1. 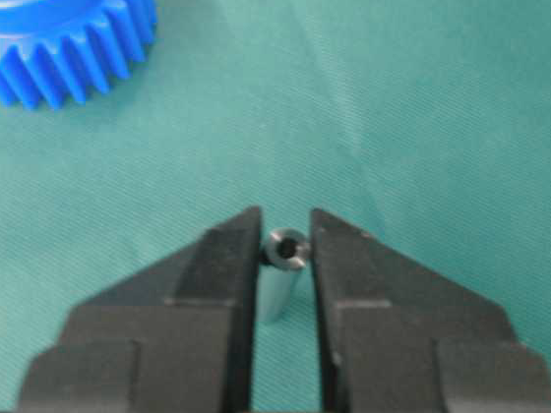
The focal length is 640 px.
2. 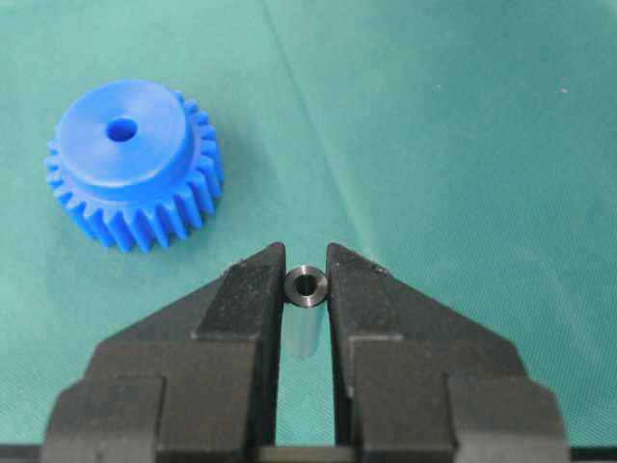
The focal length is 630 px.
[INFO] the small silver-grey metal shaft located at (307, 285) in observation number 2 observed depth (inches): 6
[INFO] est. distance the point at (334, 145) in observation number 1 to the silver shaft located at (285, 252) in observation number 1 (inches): 4
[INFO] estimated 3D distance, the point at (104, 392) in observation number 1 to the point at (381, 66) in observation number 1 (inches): 7
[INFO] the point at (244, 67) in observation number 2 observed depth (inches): 14
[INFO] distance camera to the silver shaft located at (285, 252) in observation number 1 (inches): 6
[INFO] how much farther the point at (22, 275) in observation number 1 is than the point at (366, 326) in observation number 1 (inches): 5
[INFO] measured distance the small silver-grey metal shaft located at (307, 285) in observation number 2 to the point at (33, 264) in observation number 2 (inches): 8
